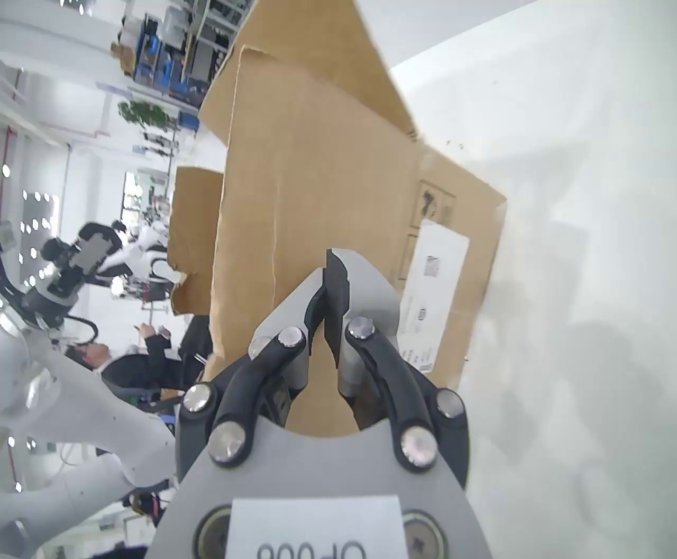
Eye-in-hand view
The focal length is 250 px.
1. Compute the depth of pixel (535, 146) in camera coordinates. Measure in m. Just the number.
0.236
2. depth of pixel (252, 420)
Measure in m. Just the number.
0.062
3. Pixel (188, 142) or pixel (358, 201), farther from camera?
pixel (188, 142)
